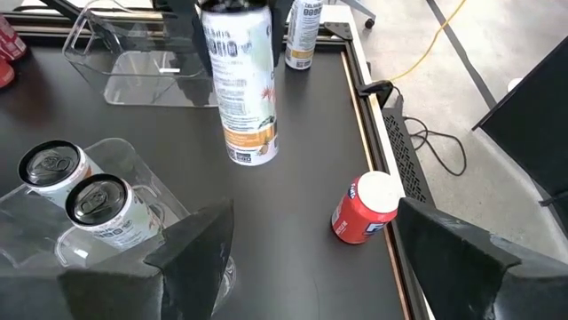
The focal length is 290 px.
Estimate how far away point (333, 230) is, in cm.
44.2
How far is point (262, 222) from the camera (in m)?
0.438
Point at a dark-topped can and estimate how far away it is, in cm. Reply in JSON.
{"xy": [56, 164], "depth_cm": 28.4}
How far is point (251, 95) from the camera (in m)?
0.252
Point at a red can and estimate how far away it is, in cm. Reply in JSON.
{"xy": [367, 207], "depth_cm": 33.4}
